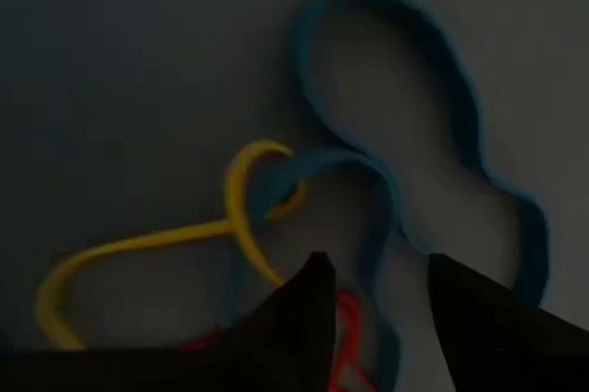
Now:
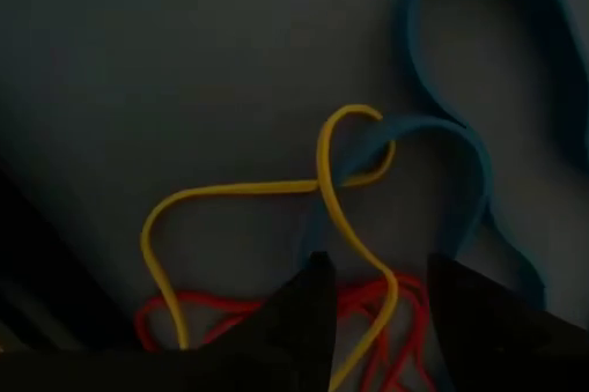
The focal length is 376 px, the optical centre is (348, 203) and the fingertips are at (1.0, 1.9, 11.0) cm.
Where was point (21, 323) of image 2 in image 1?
out of view
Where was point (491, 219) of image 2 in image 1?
[404, 235]
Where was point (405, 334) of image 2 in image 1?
[342, 345]
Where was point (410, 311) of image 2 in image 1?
[344, 326]
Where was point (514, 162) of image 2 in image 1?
[420, 179]
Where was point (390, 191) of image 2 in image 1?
[306, 219]
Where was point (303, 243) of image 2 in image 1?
[224, 283]
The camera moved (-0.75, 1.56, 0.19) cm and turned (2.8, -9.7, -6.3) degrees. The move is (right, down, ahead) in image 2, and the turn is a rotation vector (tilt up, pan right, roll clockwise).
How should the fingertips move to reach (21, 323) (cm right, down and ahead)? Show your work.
In image 1: out of view, so can't triangulate
Depth ≈ 11.4 cm
Right of the camera ≈ -10.1 cm
Down from the camera ≈ 3.7 cm
From the fingertips = (right, down, depth) − fingertips = (-10.1, 3.7, 11.4) − (1.0, 1.9, 11.0) = (-11.1, 1.8, 0.4) cm
Would the fingertips close on that exact spot? no
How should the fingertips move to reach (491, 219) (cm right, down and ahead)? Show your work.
In image 1: (404, 235)
Lens distortion: small
Corrected for the turn = (404, 235) rotated by (-2.8, 9.7, 6.3) degrees = (467, 265)
Disparity in y = 265 − 219 = 46 px
Pixels from centre = 265 − 203 = 62 px
Depth = (focal length × move down − pixels from centre × move ahead) / disparity = (376 × 1.56 − 62 × 0.19) / 46 = (586.56 − 11.78) / 46 = 574.78 / 46 = 12.5 cm
Right of the camera = (x − centre x) × depth / focal length = (491 − 348) × 12.5 / 376 = 4.8 cm
Down from the camera = (y − centre y) × depth / focal length = (219 − 203) × 12.5 / 376 = 0.5 cm
From the fingertips = (right, down, depth) − fingertips = (4.8, 0.5, 12.5) − (1.0, 1.9, 11.0) = (3.8, -1.4, 1.5) cm
Would the fingertips close on that exact spot? no
